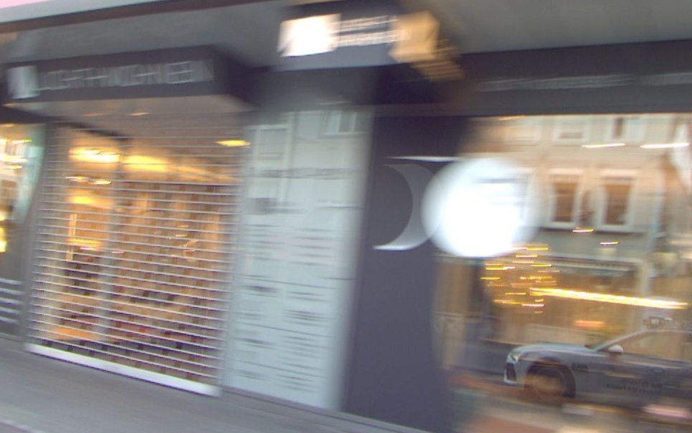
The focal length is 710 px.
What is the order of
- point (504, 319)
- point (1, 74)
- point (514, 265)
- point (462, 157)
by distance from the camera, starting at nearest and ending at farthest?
point (462, 157) < point (1, 74) < point (514, 265) < point (504, 319)

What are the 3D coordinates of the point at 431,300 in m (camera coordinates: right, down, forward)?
(0.78, 0.73, 6.36)

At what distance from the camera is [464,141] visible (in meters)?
6.42

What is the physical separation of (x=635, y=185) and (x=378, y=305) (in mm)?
4075

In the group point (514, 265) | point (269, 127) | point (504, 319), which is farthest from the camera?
point (504, 319)

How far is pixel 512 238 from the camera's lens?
20.1 ft

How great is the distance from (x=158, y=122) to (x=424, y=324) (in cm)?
436

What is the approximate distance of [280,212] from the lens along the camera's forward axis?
286 inches

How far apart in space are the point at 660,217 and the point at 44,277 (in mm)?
9317

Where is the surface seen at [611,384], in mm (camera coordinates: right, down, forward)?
(3471, 2117, 9156)

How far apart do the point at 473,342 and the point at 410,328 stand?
5.75 metres

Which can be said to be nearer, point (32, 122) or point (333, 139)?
point (333, 139)

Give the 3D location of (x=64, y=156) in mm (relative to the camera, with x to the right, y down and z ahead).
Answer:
(-3991, -807, 10035)

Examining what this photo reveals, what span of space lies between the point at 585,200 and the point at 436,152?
16.6ft

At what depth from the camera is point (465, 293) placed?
12.0m

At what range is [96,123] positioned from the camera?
892cm

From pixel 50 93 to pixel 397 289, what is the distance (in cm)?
477

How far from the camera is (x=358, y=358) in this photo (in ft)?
21.6

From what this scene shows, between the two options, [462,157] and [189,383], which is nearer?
[462,157]

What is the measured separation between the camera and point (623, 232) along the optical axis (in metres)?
14.0

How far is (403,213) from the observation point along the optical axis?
6.55m

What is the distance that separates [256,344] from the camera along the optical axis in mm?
7189
